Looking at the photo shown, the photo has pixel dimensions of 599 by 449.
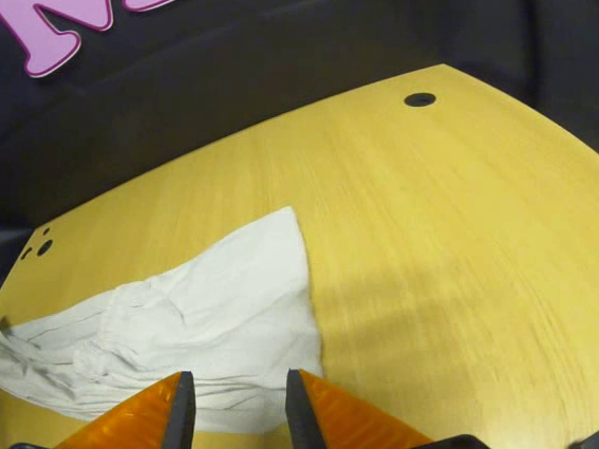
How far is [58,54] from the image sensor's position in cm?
39.2

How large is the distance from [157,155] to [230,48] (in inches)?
11.81

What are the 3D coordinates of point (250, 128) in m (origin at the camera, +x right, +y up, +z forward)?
(-0.095, 0.227, 0.672)

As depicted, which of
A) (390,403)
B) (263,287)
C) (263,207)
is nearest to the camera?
(390,403)

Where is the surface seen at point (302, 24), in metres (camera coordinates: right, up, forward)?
(0.025, 0.401, 0.508)

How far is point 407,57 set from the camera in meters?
0.613

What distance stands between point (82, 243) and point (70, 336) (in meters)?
0.296

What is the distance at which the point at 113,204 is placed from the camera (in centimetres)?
64.6

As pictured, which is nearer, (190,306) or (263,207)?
(190,306)

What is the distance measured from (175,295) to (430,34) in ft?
2.367

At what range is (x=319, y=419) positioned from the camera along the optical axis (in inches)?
3.88

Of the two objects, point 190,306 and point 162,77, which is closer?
point 190,306

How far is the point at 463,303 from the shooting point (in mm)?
253

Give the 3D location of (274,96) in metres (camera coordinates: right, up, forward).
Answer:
(-0.041, 0.286, 0.624)

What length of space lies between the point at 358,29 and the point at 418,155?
1.098 ft

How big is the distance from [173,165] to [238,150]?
0.162m

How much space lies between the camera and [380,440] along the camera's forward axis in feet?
0.276

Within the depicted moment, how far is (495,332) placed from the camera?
222 mm

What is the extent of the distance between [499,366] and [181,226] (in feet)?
1.476

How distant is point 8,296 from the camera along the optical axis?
21.09 inches

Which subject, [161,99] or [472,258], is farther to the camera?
[161,99]

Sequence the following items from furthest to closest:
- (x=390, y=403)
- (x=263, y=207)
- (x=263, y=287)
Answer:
(x=263, y=207) → (x=263, y=287) → (x=390, y=403)

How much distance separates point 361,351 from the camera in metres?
0.255
